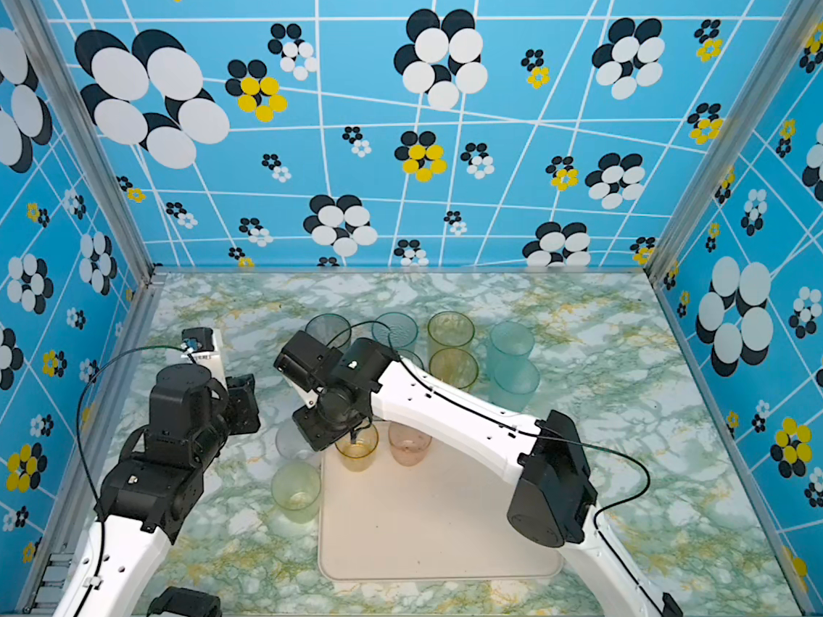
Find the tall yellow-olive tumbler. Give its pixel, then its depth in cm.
(448, 325), 97.6 cm
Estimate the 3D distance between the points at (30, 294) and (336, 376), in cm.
58.6
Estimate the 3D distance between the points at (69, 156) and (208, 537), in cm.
71.9
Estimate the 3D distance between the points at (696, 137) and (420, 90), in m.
0.528
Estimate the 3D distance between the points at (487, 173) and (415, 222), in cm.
18.7
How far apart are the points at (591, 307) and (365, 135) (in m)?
0.608
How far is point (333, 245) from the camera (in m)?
1.225
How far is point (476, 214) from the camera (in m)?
1.162
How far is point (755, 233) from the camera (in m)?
0.961
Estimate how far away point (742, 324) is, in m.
0.995
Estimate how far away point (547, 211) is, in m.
1.142
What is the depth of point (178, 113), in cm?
98.1
